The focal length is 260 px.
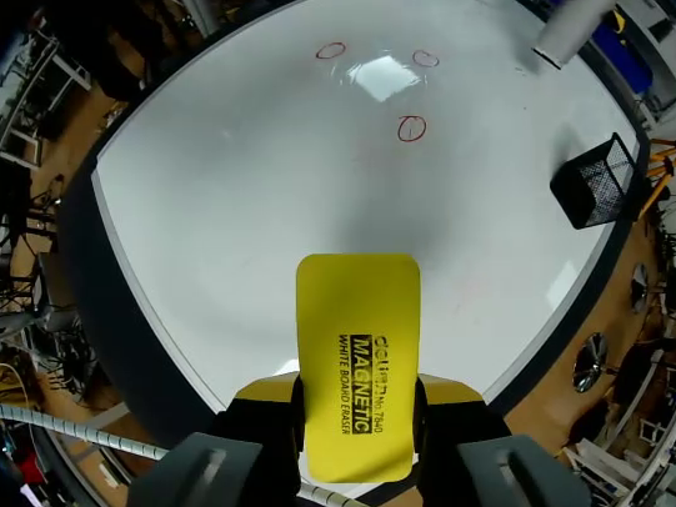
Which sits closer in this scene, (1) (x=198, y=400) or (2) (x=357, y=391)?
(2) (x=357, y=391)

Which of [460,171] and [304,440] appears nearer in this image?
[304,440]

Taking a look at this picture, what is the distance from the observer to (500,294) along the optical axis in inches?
8.86

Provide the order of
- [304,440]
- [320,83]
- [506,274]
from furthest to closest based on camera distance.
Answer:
[320,83], [506,274], [304,440]

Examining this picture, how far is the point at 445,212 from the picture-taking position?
0.768 feet

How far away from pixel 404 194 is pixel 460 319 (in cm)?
13.0

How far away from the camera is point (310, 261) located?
94 mm

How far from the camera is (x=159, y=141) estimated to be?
0.838ft

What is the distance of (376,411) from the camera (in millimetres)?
84

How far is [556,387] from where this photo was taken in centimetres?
21.9

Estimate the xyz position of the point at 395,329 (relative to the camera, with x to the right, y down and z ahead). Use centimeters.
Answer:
(2.0, 2.7, 8.9)

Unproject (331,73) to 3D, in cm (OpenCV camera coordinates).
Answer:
(-1.1, -20.9, 25.4)

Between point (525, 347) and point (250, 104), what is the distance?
1.339 feet

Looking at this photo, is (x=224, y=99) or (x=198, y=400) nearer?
(x=198, y=400)

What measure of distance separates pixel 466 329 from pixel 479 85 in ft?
0.961

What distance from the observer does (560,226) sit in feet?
0.749

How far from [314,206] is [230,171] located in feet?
0.322

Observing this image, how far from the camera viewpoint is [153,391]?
22.9 cm

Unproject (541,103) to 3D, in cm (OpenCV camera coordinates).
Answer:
(28.1, -22.0, 24.3)

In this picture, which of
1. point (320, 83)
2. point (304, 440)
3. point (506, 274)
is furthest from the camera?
point (320, 83)

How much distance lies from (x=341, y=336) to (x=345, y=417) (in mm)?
32

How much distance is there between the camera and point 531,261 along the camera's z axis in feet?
0.743
